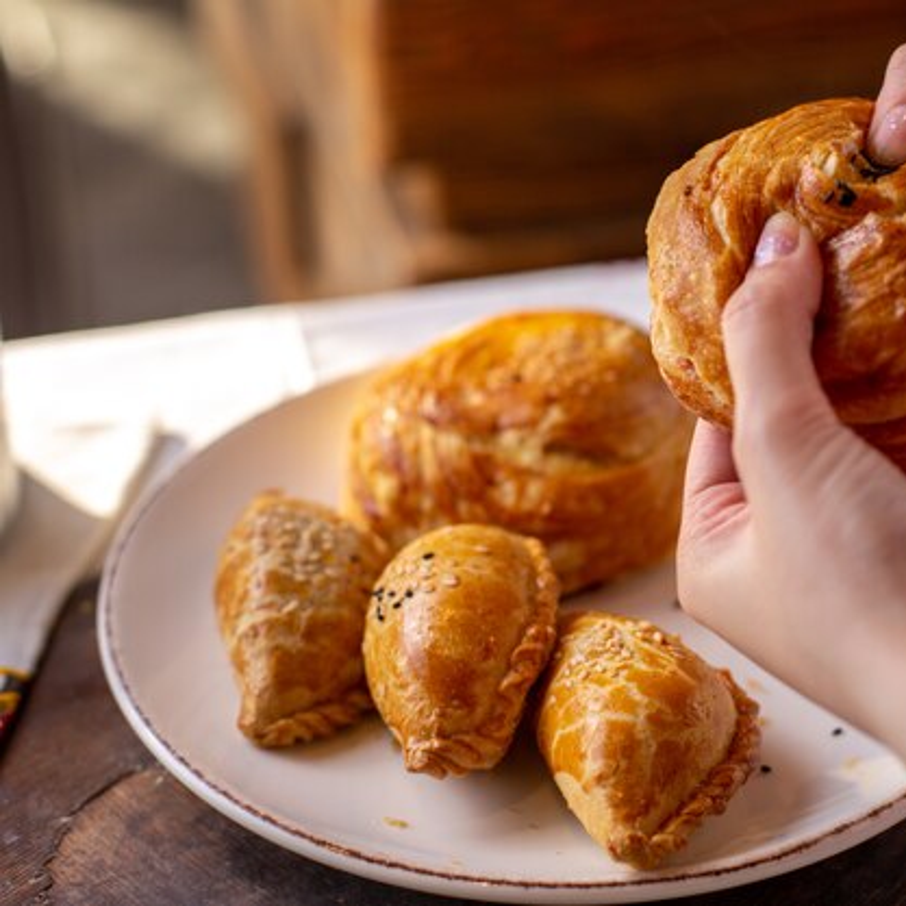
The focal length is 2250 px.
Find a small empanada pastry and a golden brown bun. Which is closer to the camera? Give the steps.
Small empanada pastry: pixel (459, 644), depth ≈ 57.5 cm
Golden brown bun: pixel (896, 279), depth ≈ 51.7 cm
Compare the depths: 51.7 < 57.5
Closer: golden brown bun
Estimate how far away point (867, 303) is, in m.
0.517
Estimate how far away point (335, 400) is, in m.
0.752
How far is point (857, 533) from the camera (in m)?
0.478
